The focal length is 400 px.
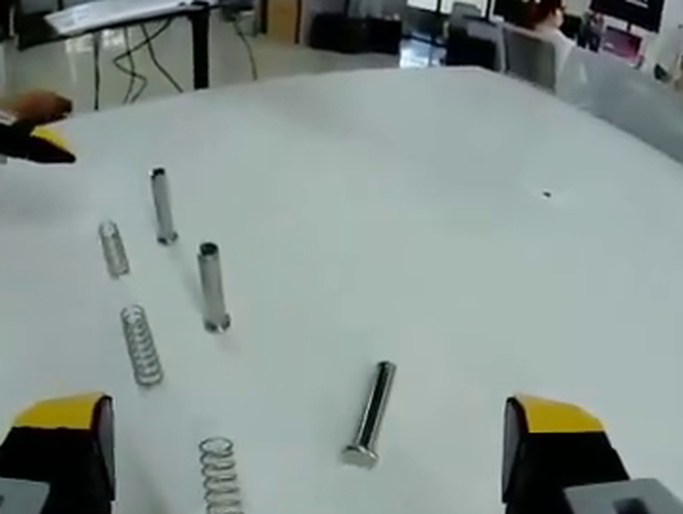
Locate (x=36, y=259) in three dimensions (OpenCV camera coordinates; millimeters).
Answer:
(-236, 6, 246)

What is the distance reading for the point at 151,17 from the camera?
0.483m

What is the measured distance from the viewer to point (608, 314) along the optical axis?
10.84 inches

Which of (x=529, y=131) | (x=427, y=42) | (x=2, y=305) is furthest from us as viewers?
(x=427, y=42)

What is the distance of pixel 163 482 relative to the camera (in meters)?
0.150

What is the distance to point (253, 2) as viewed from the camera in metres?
4.220

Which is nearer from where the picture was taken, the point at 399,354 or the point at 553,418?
the point at 553,418

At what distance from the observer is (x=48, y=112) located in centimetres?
54.5

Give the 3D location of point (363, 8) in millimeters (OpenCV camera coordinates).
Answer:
(328, -2869, 4018)

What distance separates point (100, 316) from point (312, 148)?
0.306m

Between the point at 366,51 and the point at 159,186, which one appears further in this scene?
the point at 366,51

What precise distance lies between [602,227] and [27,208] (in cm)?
60.9

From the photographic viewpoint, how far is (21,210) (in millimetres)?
292

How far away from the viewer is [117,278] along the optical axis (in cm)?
24.7

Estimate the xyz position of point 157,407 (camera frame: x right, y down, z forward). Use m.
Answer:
(-0.092, 0.079, 0.180)

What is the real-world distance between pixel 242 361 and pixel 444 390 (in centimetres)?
11.4

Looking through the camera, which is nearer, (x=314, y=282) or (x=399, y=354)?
(x=399, y=354)

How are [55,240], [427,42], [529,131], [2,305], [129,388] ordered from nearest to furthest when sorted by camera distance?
[129,388]
[2,305]
[55,240]
[529,131]
[427,42]

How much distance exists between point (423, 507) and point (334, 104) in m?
0.553

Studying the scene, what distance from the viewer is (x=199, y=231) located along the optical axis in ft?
0.984

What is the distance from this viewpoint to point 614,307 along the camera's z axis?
0.932ft

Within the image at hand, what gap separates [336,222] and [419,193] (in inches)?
4.11

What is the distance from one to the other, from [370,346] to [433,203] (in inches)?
7.48
